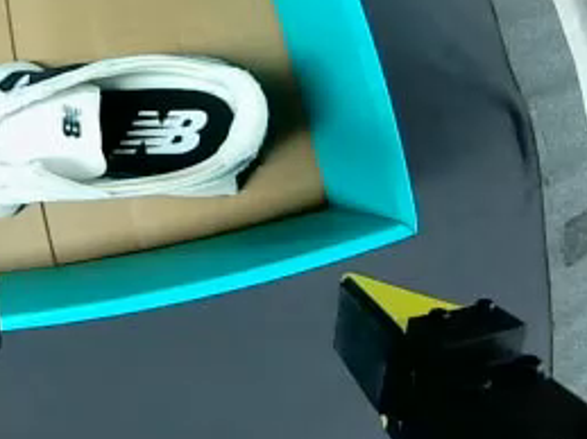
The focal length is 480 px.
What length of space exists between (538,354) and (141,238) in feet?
1.36

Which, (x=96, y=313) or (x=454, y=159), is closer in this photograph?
(x=96, y=313)

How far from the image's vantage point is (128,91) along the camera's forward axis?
27.8cm

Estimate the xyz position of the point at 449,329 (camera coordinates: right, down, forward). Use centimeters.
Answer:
(3.0, 2.2, 8.6)

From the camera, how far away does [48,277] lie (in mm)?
290

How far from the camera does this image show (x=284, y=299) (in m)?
0.38

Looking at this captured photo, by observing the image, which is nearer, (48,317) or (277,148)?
(48,317)

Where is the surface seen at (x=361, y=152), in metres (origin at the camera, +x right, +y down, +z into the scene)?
(0.040, -0.037, 0.273)

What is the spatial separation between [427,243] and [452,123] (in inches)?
4.04

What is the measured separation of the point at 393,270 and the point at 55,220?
270 mm

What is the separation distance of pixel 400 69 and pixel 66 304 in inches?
12.09

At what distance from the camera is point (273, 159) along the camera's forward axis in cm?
35.5

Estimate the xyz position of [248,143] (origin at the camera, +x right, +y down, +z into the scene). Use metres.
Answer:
(-0.023, -0.039, 0.245)

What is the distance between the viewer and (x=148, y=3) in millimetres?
323

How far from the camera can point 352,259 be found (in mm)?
384

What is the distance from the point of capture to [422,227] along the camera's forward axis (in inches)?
15.58

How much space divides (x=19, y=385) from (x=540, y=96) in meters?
0.54

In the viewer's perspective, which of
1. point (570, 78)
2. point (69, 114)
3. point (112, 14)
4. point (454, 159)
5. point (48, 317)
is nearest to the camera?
point (48, 317)

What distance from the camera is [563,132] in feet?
1.41

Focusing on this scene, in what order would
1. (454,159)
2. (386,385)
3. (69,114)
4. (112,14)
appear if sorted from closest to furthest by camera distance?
(386,385)
(69,114)
(112,14)
(454,159)

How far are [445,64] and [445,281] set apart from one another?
0.19 m

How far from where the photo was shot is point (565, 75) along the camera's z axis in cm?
42.6

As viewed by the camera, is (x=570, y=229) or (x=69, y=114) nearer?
(x=69, y=114)
